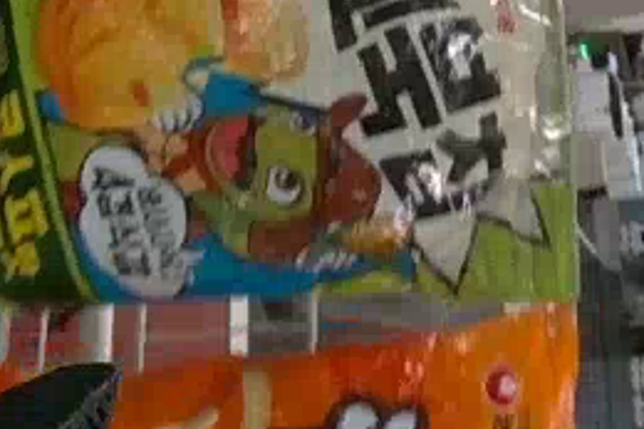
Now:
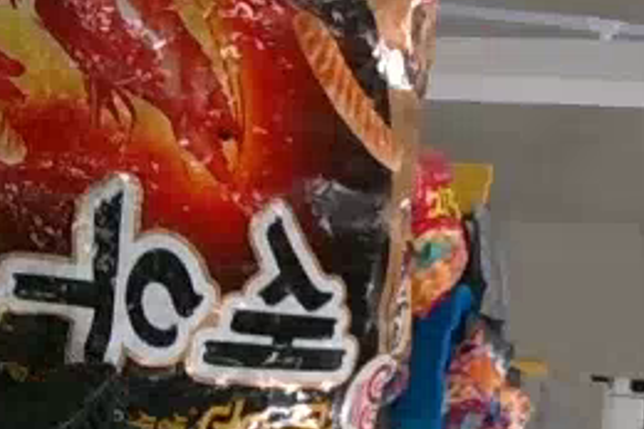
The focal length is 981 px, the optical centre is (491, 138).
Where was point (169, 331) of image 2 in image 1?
out of view
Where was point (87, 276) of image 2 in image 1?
out of view
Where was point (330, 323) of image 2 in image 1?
out of view
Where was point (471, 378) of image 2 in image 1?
hidden
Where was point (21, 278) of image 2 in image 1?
out of view
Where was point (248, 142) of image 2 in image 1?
out of view
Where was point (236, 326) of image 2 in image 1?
out of view
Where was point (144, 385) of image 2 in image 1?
out of view
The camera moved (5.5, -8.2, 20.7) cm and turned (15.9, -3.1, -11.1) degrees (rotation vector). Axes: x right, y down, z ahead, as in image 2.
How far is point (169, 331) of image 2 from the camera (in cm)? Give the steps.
Match in image 1: out of view, so can't triangulate
Estimated depth ≈ 22.1 cm
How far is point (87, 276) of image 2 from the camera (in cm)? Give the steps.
Match in image 1: out of view, so can't triangulate
Estimated depth ≈ 21.2 cm
